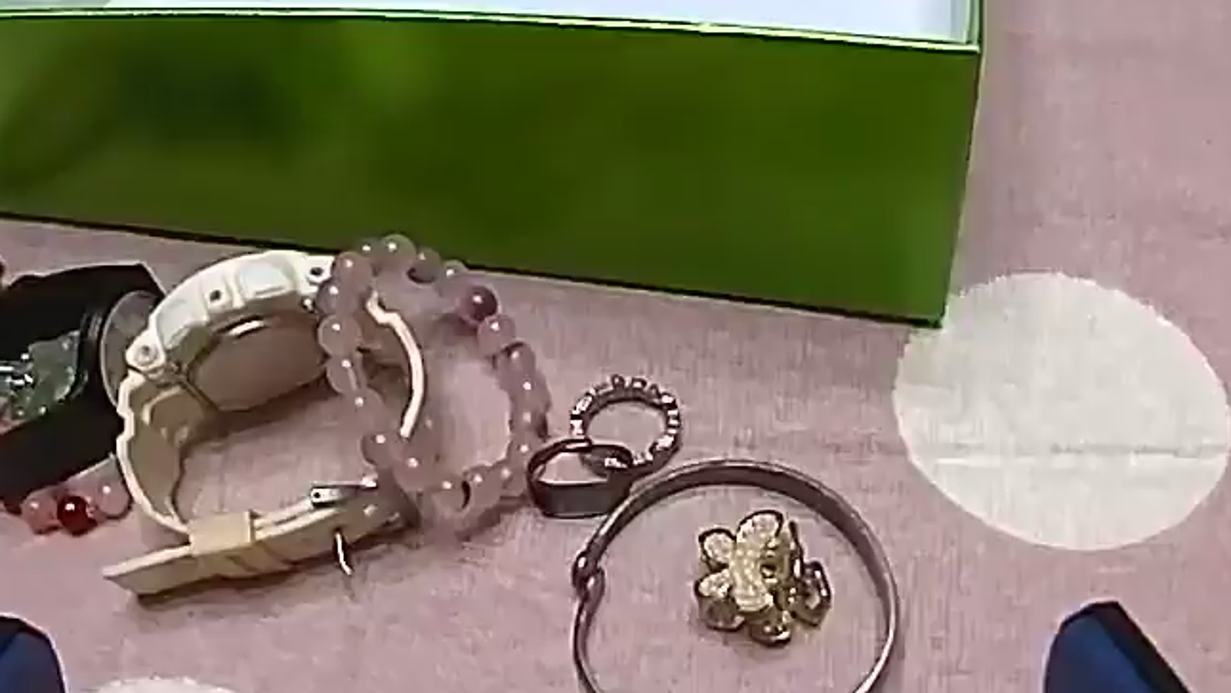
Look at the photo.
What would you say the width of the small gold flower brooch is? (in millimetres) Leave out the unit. 22
